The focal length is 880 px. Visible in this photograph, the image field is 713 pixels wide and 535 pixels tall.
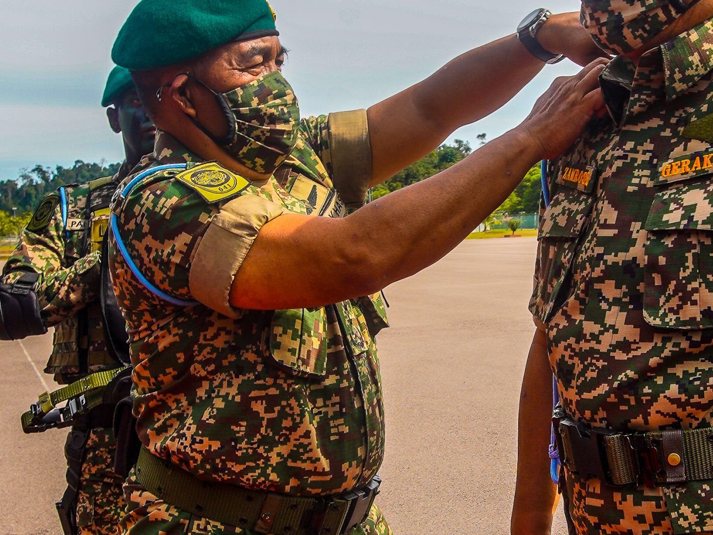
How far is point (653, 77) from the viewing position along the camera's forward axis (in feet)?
6.27

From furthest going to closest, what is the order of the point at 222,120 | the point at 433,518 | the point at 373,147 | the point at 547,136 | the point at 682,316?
the point at 433,518, the point at 373,147, the point at 222,120, the point at 547,136, the point at 682,316

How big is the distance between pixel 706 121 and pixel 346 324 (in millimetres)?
1114

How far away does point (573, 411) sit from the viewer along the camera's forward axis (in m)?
1.95

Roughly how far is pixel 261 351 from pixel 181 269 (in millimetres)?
297

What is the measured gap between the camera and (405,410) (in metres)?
8.11

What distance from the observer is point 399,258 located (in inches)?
81.0

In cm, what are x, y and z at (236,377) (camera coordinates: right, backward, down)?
(-30, -225, 27)

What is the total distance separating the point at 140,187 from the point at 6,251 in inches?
3087

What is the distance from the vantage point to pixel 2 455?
7.87 metres

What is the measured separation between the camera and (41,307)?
420 cm

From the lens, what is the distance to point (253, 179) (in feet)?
8.28

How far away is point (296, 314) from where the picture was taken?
2.31 metres

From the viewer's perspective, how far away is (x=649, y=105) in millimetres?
1937

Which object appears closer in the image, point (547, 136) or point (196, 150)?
point (547, 136)

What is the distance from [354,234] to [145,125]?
2.31 metres

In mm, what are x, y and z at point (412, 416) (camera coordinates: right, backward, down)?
(502, -7830, 1313)

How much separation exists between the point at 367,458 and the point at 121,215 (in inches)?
35.7

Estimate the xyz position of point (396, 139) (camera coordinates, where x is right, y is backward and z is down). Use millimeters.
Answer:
(141, -3109, -452)

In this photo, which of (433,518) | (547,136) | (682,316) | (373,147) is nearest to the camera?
(682,316)

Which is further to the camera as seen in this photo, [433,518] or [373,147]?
[433,518]

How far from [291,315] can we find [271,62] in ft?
2.39
